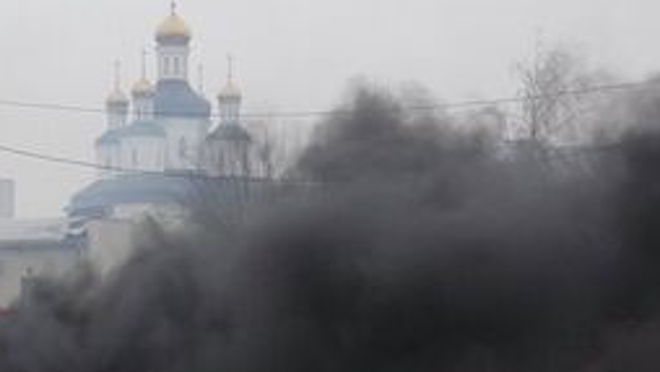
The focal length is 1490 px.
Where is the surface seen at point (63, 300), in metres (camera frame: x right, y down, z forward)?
(-2.88, 1.24, 15.98)

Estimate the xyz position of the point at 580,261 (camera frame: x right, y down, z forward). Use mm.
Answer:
(2185, 665, 13365)

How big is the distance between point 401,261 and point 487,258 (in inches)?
30.8

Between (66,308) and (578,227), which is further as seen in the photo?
(66,308)

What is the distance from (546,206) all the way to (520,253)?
0.51 m

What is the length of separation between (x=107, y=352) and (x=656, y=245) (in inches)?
218

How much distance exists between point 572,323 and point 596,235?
82 cm

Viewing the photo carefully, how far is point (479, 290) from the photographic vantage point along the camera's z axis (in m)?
13.6

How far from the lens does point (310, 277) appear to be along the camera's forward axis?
1419 centimetres

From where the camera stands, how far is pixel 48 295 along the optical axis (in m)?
16.2

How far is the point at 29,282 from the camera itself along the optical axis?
1676cm

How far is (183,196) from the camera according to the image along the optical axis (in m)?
25.9

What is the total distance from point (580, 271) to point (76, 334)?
212 inches

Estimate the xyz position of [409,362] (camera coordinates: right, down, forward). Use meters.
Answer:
(0.73, 1.65, 14.01)

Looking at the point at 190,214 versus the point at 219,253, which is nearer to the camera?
the point at 219,253

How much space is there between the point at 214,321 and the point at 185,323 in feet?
1.20

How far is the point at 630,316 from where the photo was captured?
530 inches

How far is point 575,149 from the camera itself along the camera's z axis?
1457 cm

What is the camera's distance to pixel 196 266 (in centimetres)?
1513

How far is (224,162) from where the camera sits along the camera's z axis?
1220 inches
